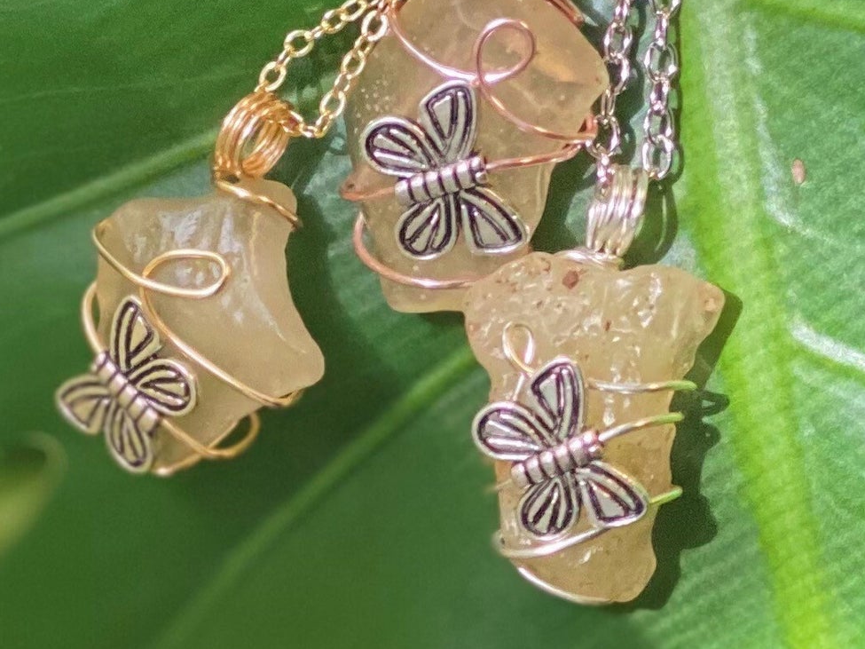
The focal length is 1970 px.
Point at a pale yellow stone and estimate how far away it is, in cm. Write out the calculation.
Location: (602, 350)
Opposite edges: (589, 260), (606, 601)
Size in the image = √((606 - 589)² + (601 - 260)²) = 341 px
True size ≈ 2.5 cm
Depth = focal length × true size / size in the image = 1970 × 2.5 / 341 = 14.4 cm
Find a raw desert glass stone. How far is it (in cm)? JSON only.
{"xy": [497, 136], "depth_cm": 14.7}
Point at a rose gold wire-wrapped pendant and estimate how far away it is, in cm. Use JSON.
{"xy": [472, 114], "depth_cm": 14.6}
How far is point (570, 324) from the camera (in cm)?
14.3
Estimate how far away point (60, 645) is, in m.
0.161
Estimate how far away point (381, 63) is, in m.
0.150
